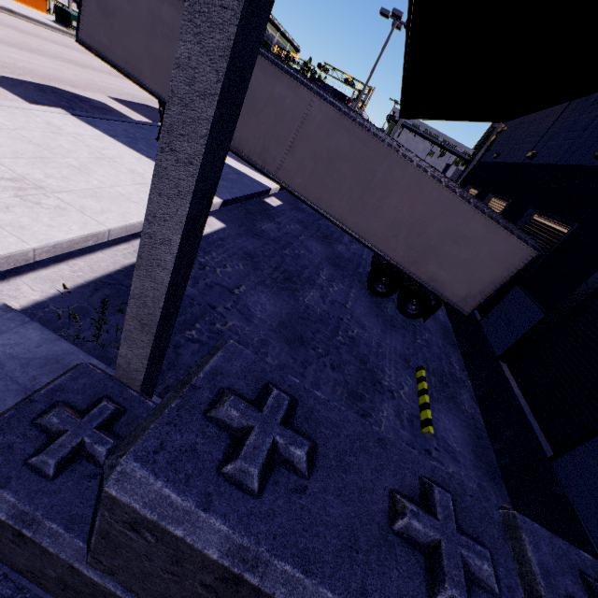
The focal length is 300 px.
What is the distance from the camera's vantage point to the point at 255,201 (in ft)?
37.5

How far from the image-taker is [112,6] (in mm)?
8797

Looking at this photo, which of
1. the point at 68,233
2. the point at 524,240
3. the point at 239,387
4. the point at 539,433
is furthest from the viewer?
the point at 524,240

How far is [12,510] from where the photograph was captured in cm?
162

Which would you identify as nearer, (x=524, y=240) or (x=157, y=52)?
(x=524, y=240)

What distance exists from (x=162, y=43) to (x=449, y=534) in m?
12.4

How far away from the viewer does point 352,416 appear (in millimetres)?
1812

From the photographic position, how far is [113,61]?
9438mm

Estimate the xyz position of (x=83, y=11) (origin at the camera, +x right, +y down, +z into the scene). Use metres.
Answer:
(-6.54, -8.73, 9.09)

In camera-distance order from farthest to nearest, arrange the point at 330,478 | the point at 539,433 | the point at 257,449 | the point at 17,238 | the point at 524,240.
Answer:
the point at 524,240 > the point at 539,433 > the point at 17,238 > the point at 330,478 > the point at 257,449

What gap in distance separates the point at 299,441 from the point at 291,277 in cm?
695

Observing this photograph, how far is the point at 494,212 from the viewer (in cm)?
827

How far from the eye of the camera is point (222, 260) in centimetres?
719

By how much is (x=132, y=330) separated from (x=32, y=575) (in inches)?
65.1

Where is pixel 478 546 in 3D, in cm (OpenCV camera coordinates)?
(86, 119, 144)

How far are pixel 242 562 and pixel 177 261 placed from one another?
153 cm

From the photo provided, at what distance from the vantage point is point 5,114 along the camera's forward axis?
683cm

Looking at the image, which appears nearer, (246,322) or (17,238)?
(17,238)

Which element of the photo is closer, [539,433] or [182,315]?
[182,315]

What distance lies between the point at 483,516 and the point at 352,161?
878 cm

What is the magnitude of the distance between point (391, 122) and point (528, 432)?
68.1m

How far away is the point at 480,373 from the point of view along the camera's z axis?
26.3 feet

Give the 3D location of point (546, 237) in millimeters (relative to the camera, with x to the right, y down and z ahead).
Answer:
(7407, -1834, 8961)
